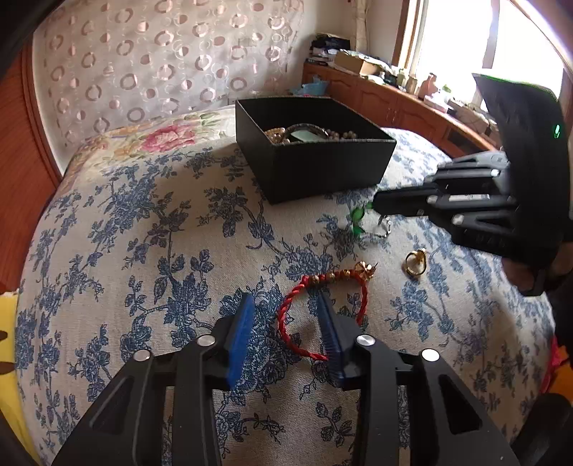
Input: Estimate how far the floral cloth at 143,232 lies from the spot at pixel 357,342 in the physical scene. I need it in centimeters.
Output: 17.1
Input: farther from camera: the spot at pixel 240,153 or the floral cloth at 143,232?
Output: spot at pixel 240,153
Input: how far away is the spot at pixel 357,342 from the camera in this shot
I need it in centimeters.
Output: 7.3
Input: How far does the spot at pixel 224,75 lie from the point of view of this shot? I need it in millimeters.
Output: 1434
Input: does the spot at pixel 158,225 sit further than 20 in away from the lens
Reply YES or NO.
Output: NO
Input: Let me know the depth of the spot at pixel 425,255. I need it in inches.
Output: 6.6
